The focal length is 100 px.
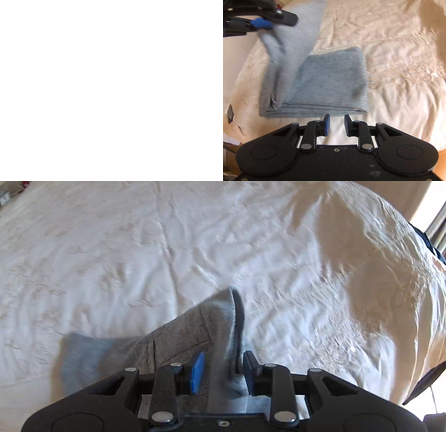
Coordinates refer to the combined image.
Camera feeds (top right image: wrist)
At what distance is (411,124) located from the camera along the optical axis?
0.558 ft

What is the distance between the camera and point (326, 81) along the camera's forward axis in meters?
0.261

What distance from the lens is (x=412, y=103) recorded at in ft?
0.605

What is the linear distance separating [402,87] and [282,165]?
0.807 feet

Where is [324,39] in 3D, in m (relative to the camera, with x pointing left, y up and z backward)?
(0.049, 0.189, -0.339)

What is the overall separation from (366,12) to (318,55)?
32.5 cm

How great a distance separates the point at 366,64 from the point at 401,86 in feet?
0.335

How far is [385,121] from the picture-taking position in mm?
191

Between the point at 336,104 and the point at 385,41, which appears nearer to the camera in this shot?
the point at 336,104

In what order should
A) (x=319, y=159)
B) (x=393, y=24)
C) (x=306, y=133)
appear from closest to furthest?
(x=319, y=159) → (x=306, y=133) → (x=393, y=24)

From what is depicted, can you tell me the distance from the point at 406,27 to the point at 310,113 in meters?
0.438

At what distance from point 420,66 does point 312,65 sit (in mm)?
302

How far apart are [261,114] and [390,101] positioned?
1.294ft

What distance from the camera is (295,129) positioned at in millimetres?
78

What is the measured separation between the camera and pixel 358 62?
0.253 m

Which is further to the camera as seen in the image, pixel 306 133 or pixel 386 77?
pixel 386 77

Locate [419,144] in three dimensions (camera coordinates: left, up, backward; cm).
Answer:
(-5.5, -3.5, -4.6)

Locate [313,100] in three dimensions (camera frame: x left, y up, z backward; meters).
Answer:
(0.059, -0.022, -0.250)

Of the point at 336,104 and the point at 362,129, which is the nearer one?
the point at 362,129

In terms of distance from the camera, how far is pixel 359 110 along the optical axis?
212 millimetres

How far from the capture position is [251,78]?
0.413 m

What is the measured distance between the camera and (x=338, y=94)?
0.787 ft

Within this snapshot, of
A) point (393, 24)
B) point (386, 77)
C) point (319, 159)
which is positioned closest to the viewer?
point (319, 159)
